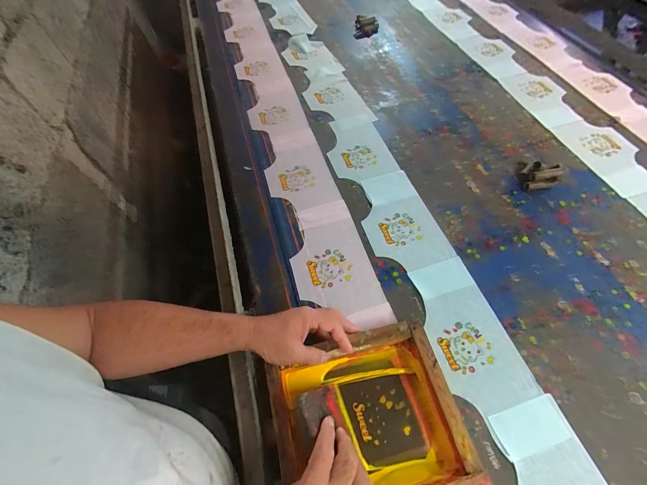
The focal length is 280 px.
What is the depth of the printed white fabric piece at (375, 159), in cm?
69.6
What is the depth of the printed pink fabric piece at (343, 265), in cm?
55.2
